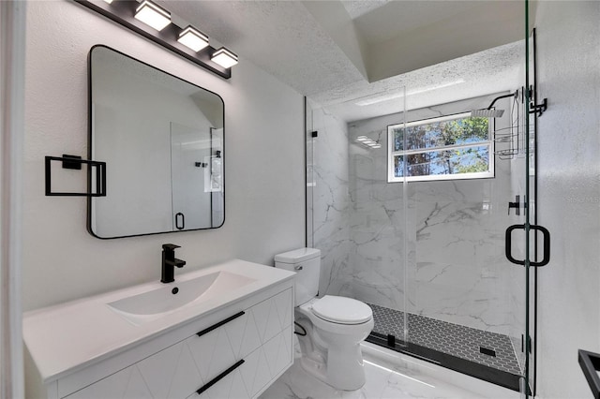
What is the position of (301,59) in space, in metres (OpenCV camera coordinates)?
(0.01, -0.99, 1.88)

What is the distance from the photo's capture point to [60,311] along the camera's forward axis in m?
0.98

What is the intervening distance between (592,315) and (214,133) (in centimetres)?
179

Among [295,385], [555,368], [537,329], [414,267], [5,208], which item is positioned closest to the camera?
[5,208]

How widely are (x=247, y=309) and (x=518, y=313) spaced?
6.90 feet

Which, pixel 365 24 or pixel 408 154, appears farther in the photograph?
pixel 408 154

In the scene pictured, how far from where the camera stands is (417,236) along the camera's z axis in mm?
2791

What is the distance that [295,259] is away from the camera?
1992mm

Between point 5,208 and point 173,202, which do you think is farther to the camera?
point 173,202

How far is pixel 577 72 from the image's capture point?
2.81 ft

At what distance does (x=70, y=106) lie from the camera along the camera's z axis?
42.4 inches

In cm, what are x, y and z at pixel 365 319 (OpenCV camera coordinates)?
(42, 78, 173)

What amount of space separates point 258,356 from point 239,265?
534 millimetres

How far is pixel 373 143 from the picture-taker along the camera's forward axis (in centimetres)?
287

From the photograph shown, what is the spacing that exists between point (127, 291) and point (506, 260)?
2.88m

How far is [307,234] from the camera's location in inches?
98.0

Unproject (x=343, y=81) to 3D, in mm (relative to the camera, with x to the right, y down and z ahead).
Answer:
(366, -989, 2232)

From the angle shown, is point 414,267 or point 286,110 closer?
point 286,110

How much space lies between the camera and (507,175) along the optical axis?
241 centimetres

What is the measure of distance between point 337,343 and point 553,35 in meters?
1.97

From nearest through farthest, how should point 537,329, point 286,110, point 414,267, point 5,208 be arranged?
1. point 5,208
2. point 537,329
3. point 286,110
4. point 414,267

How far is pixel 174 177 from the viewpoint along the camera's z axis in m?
1.45

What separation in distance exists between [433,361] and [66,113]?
8.58 ft
